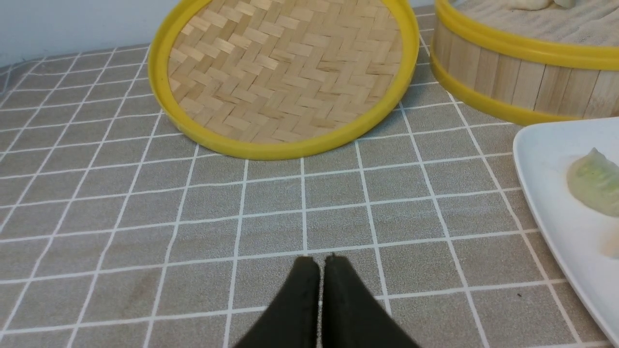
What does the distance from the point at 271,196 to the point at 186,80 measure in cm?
17.6

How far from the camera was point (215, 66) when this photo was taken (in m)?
0.455

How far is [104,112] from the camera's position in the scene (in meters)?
0.468

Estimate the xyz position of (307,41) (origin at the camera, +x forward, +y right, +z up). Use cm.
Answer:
(47.1, -0.4, 14.9)

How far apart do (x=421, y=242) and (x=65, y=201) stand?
0.291 metres

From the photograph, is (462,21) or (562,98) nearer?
(562,98)

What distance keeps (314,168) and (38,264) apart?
21.7cm

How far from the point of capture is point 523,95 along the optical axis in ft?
1.183

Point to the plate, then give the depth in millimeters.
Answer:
[547,193], 304 millimeters

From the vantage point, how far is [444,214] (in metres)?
0.312

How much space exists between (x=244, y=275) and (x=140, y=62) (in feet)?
1.223

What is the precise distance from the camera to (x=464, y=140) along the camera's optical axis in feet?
1.214

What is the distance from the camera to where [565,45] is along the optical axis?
0.322m

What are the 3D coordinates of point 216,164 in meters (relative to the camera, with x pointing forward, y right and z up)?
(0.382, -0.083, 0.013)

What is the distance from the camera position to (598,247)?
270 millimetres

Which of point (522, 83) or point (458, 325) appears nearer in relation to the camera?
point (458, 325)

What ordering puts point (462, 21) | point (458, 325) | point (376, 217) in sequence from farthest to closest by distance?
point (462, 21)
point (376, 217)
point (458, 325)

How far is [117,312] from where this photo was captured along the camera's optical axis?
0.280 metres
